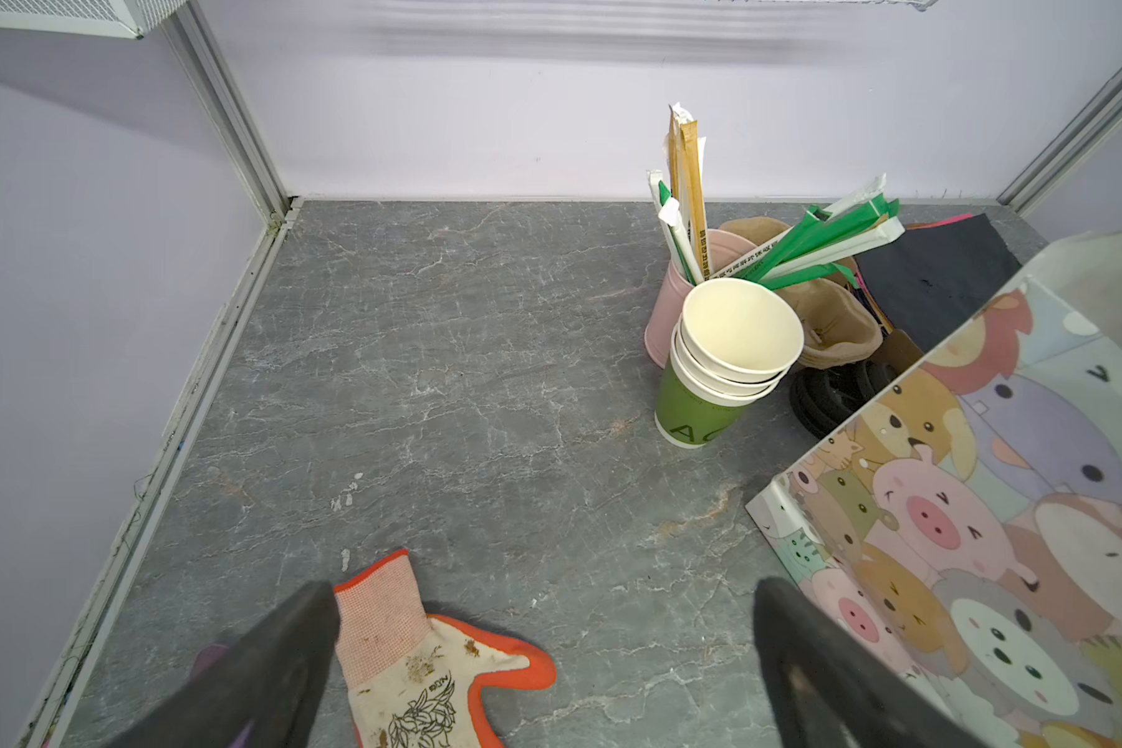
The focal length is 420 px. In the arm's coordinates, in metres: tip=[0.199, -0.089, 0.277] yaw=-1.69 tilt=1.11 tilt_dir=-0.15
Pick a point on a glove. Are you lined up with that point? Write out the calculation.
Glove: at (422, 663)
Spot straight below the gripper: (514, 673)
Error right in the picture ≈ -0.065 m
Error up in the picture ≈ 0.005 m
Picture right, in the arm's axes = (cos(yaw), sin(yaw)) = (cos(-1.69), sin(-1.69)) = (-0.119, -0.993)
Picture up, in the arm's axes = (-sin(yaw), cos(yaw)) = (0.993, -0.119)
Move = error right · picture right + error up · picture up = -0.065 · (-0.119, -0.993) + 0.005 · (0.993, -0.119) = (0.013, 0.064) m
Goal = tip + move = (0.199, -0.089) + (0.013, 0.064) = (0.212, -0.025) m
Length of the move = √(0.013² + 0.064²) = 0.065 m
Lined up (within 0.02 m)? 0.065 ≥ 0.02, so no
